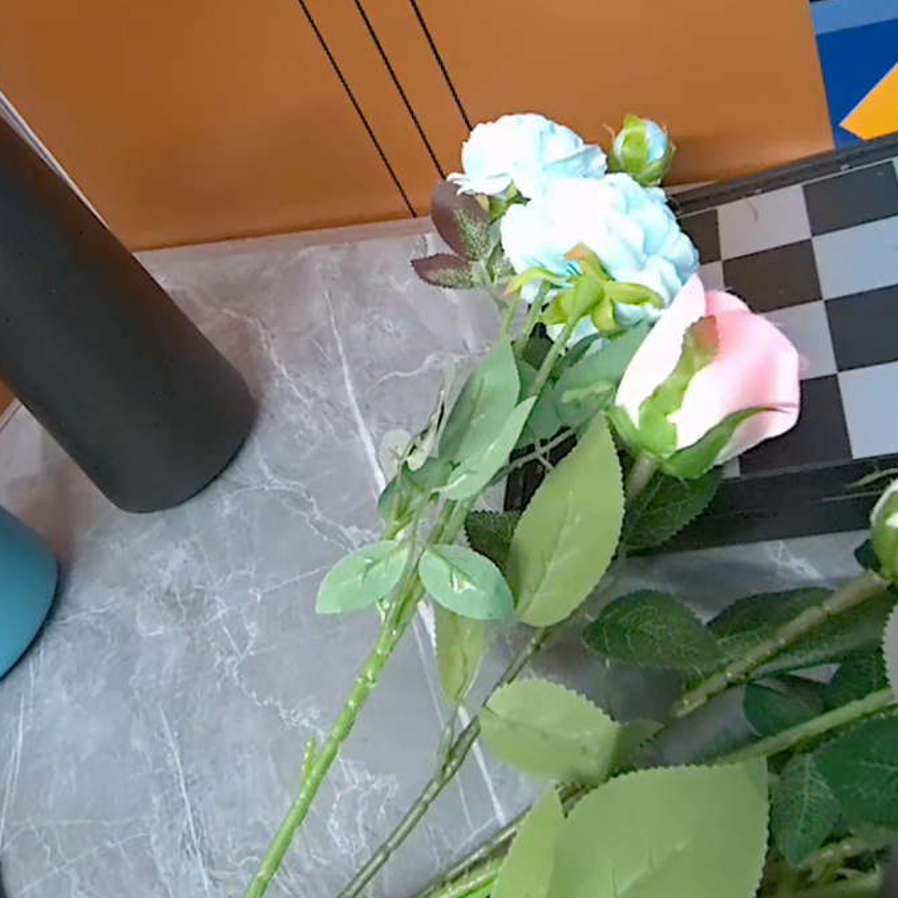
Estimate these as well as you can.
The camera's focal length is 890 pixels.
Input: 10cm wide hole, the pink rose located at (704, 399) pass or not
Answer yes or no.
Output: yes
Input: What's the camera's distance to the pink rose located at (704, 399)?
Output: 28.0cm
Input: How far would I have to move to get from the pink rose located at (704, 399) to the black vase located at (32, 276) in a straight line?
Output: 30.1cm
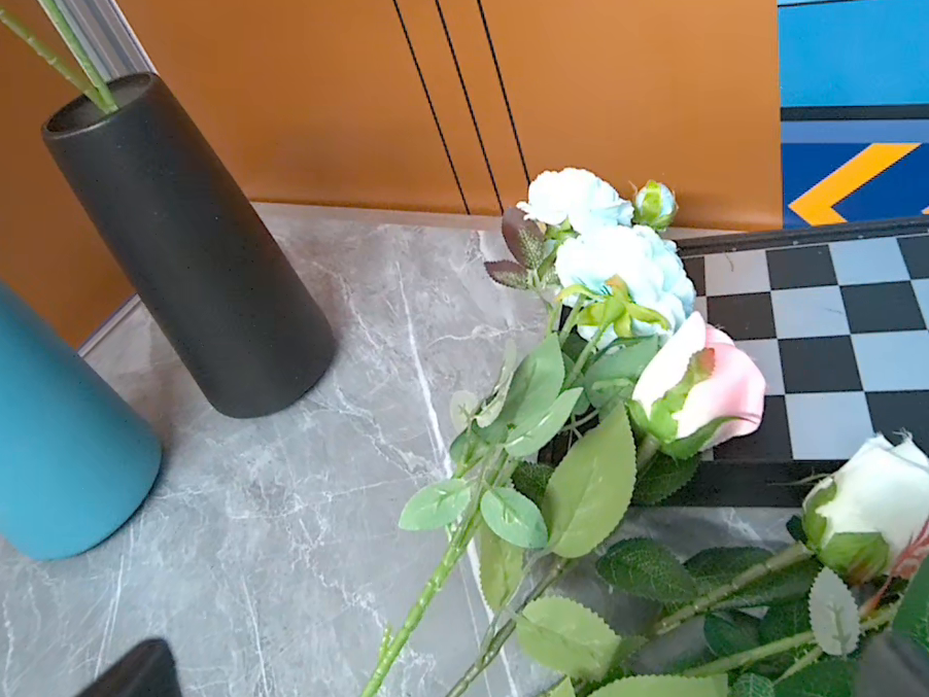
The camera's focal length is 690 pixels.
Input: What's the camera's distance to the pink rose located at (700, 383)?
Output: 30.8cm
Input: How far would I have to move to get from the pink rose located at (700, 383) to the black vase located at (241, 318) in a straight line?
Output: 28.9cm
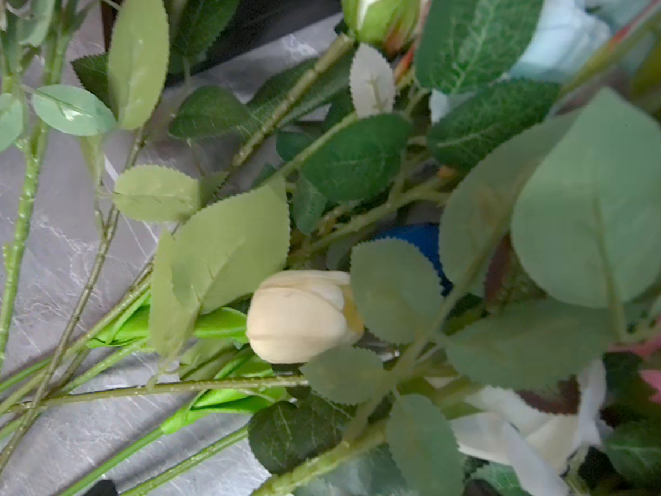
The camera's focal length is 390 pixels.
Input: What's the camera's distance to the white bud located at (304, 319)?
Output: 14.1cm
